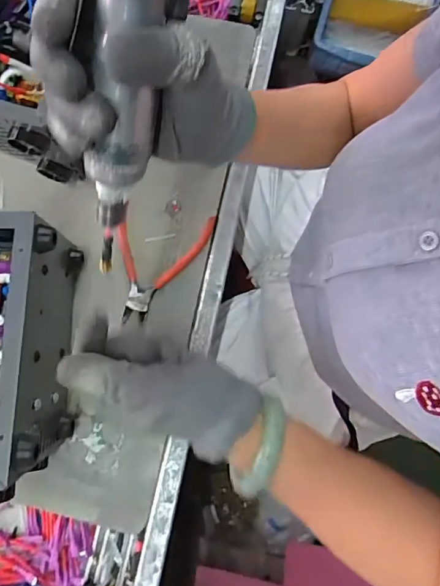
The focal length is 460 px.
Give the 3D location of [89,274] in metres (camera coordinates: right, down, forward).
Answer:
(-0.147, -0.025, 0.513)

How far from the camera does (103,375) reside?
319mm

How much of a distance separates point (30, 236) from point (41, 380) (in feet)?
0.524

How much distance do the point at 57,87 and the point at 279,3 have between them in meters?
0.469

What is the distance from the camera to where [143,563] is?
49.4 centimetres

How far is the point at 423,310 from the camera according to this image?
26.7 centimetres

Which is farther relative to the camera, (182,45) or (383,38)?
(383,38)

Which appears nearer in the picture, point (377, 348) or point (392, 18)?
point (377, 348)

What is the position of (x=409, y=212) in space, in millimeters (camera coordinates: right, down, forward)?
(111, -50, 275)

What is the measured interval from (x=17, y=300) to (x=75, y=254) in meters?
0.123

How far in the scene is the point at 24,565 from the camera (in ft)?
1.800

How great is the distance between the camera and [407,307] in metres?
0.274

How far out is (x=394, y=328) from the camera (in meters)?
0.281

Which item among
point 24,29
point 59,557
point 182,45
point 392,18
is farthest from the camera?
point 392,18

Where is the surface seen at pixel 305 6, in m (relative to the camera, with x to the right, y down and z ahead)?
(0.121, -0.403, 0.588)

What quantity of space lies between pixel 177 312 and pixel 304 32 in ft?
1.556

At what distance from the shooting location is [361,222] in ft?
0.983

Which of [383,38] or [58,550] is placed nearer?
[58,550]

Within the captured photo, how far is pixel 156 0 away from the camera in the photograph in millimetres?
196

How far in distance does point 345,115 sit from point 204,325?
26.2 cm

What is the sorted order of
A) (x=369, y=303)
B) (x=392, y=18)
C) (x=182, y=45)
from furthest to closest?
(x=392, y=18)
(x=369, y=303)
(x=182, y=45)

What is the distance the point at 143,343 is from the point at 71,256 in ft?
0.596

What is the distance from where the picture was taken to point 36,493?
19.47 inches
